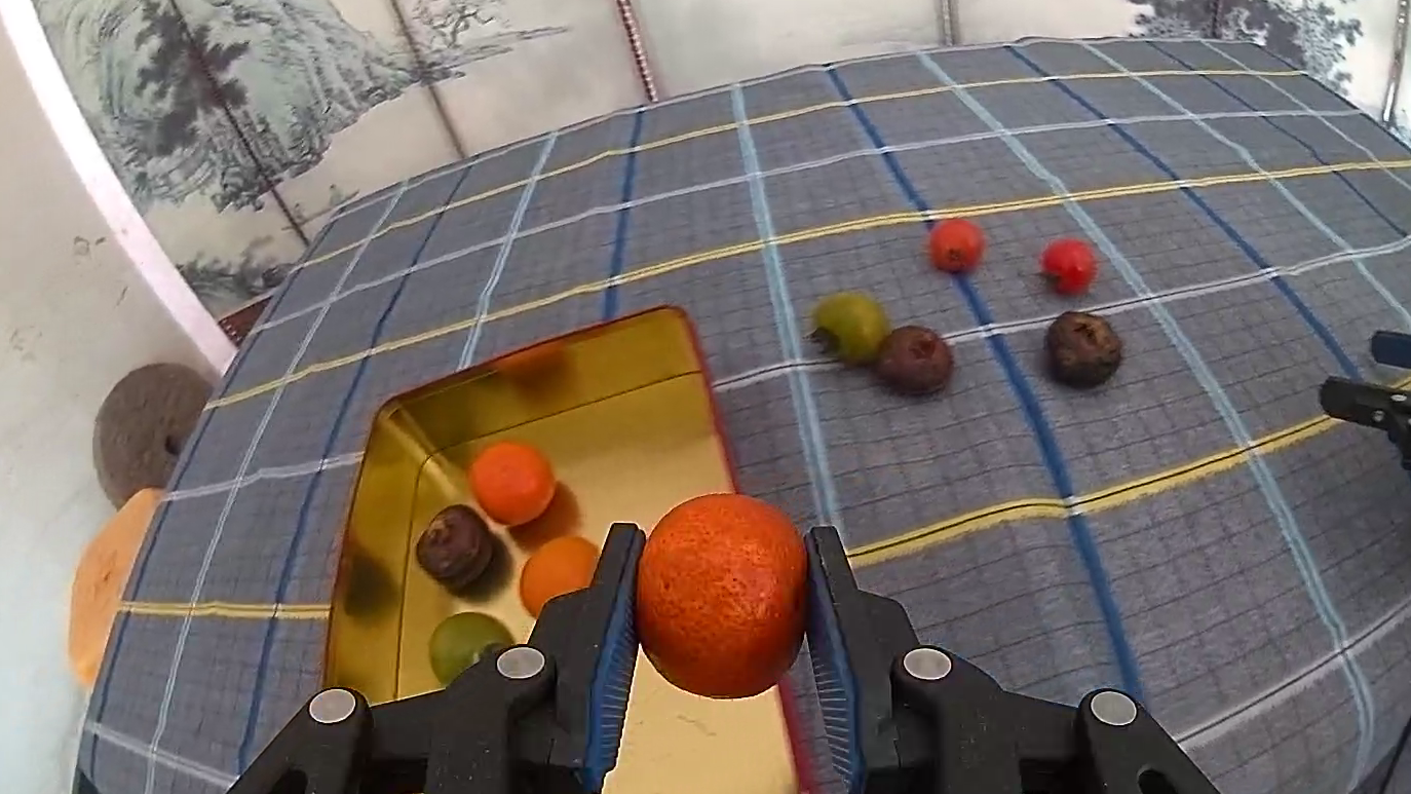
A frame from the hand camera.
For which would a laser rangefinder at the camera measure a longer light flight time: the orange seen at (725, 561) or the dark brown fruit seen at (1084, 347)? -> The dark brown fruit.
To crop away whatever lies beyond the dark brown fruit seen at (1084, 347), on the side opposite the green fruit seen at (850, 325), which edge of the image would you trim, right or left? -> Right.
A curtain drawn across the picture starting from the right side would cover which first, the dark brown fruit seen at (1084, 347) or the green fruit seen at (850, 325)? -> The dark brown fruit.
Would the camera flash's light be stronger by the time it reached the orange seen at (725, 561) than at the dark brown fruit seen at (1084, 347)? -> Yes.
